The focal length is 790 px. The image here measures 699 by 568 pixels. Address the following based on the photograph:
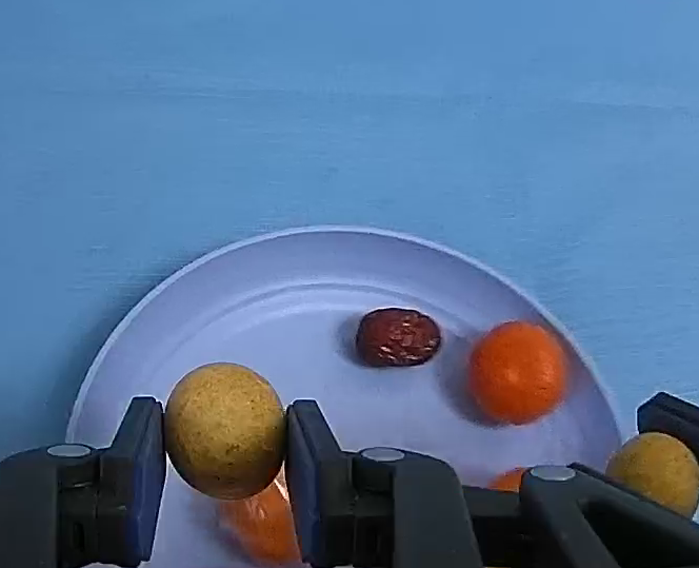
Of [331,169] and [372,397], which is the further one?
[331,169]

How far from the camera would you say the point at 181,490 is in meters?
0.250

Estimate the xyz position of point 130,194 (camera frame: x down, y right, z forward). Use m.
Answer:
(-0.037, -0.092, 0.319)

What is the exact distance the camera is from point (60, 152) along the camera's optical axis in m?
0.321

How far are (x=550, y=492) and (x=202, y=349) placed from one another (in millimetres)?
197

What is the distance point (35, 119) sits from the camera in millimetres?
326

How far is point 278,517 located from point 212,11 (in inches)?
10.68

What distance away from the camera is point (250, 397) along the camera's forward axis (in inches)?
5.45

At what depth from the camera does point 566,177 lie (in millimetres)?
385

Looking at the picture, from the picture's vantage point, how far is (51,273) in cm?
29.0

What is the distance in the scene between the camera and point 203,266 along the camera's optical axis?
0.905 feet

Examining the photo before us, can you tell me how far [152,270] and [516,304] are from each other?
0.145 metres

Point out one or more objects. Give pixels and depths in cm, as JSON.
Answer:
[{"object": "blue sheet", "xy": [253, 115], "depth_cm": 35.9}, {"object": "yellow-brown round fruit", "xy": [226, 444], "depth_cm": 13.4}]

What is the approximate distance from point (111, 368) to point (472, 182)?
0.197 meters

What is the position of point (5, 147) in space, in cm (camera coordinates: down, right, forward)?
(-5.9, -14.9, 31.5)

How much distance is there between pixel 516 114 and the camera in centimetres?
40.0

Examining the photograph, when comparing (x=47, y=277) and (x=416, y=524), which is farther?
(x=47, y=277)

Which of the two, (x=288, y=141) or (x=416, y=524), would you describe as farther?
(x=288, y=141)
